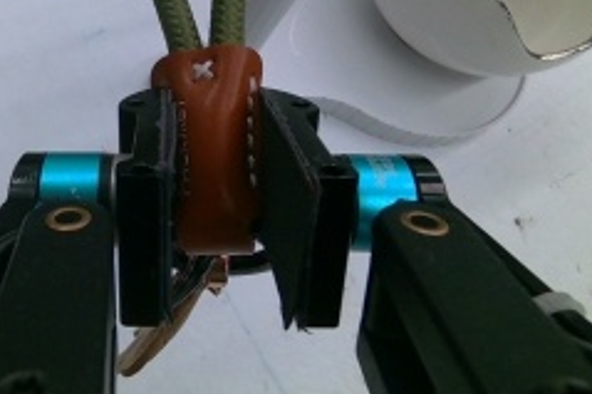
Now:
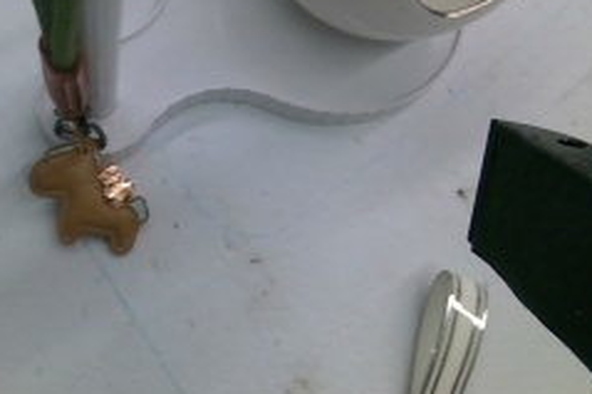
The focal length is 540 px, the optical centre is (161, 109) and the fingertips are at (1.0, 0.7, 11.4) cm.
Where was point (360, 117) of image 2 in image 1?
[435, 141]
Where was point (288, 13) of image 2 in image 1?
[376, 38]
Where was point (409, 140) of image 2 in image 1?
[474, 168]
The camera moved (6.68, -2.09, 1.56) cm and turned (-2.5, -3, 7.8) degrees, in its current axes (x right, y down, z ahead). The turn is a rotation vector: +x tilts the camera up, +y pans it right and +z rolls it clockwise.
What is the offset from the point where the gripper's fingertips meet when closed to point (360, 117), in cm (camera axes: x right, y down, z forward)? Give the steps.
In image 1: (435, 141)
Lens distortion: small
Corrected for the turn = (435, 141) rotated by (2.5, 3, -7.8) degrees = (472, 78)
Shift in x = 472 - 360 = 112 px
Pixels from centre = 472 - 161 = 311 px
Depth = (focal length × move right - pixels from centre × move ahead) / shift = (540 × 6.68 - 311 × 1.56) / 112 = (3607.2 - 485.16) / 112 = 3122.04 / 112 = 27.9 cm
Right of the camera = (x - centre x) × depth / focal length = (360 - 161) × 27.9 / 540 = 10.3 cm
Down from the camera = (y - centre y) × depth / focal length = (117 - 109) × 27.9 / 540 = 0.4 cm
Offset = (right, down, depth) - fingertips = (10.3, 0.4, 27.9) - (1.0, 0.7, 11.4) = (9.3, -0.3, 16.5) cm
Between the fingers? no
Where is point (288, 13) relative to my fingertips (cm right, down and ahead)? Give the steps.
In image 1: (376, 38)
Lens distortion: small
Corrected for the turn = (376, 38) rotated by (2.5, 3, -7.8) degrees = (398, -19)
Shift in x = 398 - 288 = 110 px
Pixels from centre = 398 - 161 = 237 px
Depth = (focal length × move right - pixels from centre × move ahead) / shift = (540 × 6.68 - 237 × 1.56) / 110 = (3607.2 - 369.72) / 110 = 3237.48 / 110 = 29.4 cm
Right of the camera = (x - centre x) × depth / focal length = (288 - 161) × 29.4 / 540 = 6.9 cm
Down from the camera = (y - centre y) × depth / focal length = (13 - 109) × 29.4 / 540 = -5.2 cm
Offset = (right, down, depth) - fingertips = (6.9, -5.2, 29.4) - (1.0, 0.7, 11.4) = (5.9, -5.9, 18.0) cm
Between the fingers? no
